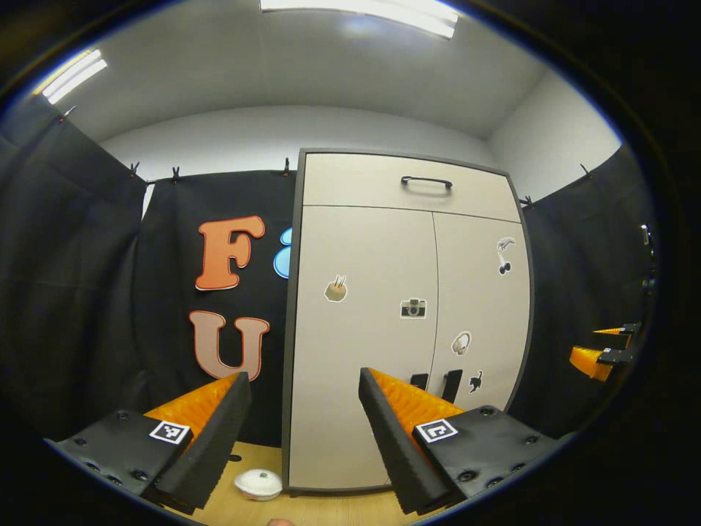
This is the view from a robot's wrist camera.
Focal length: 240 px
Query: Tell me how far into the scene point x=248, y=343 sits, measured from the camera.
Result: 75 cm.
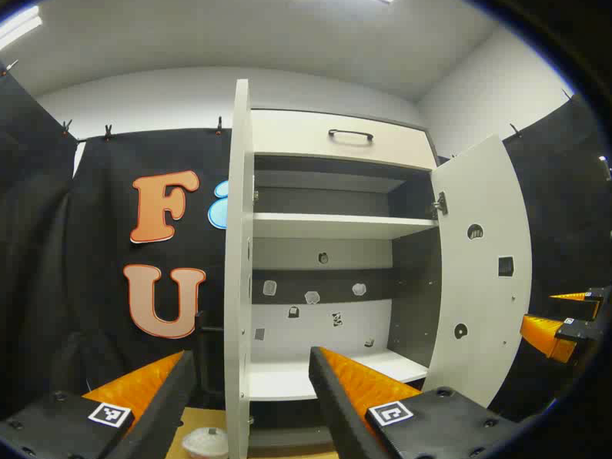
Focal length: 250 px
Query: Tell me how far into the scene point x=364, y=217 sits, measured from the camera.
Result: 57 cm.
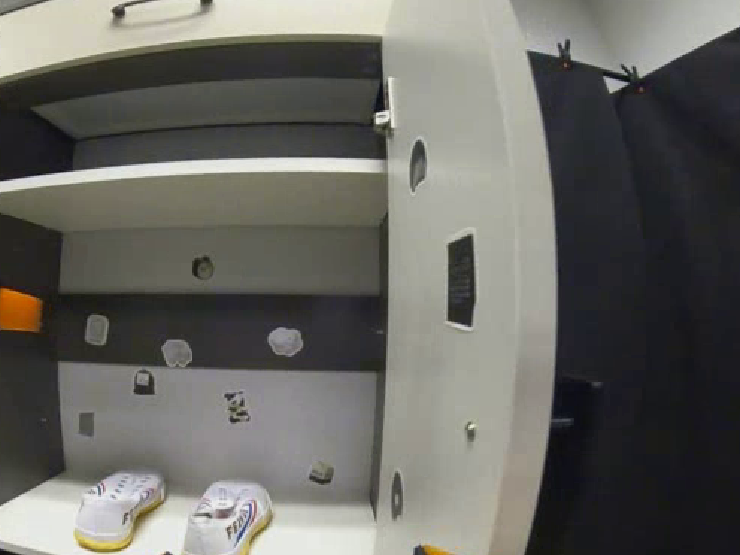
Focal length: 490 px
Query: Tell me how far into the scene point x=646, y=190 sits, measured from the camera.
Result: 96 cm.
